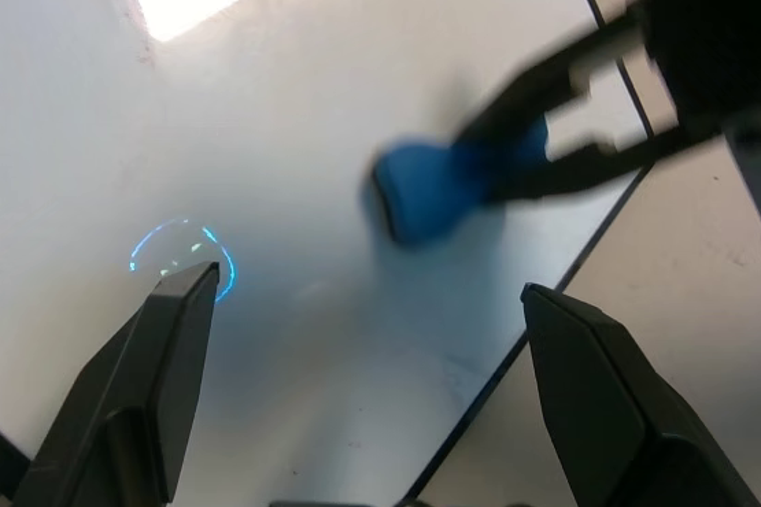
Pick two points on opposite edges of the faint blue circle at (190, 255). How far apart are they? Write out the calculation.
Actual size ≈ 3.1 cm
Opposite edges: (142, 238), (237, 272)
Size in pixels = sqrt((237 - 142)^2 + (272 - 238)^2) = 101 px
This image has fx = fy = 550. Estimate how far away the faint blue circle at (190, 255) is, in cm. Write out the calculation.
Distance from the camera = focal length * actual size / size in pixels = 550 * 3.1 / 101 = 16.9 cm
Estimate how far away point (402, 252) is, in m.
0.205
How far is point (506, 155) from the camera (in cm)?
20.0
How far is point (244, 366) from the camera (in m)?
0.174
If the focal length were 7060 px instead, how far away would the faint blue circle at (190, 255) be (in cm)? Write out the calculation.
Distance from the camera = focal length * actual size / size in pixels = 7060 * 3.1 / 101 = 216.7 cm
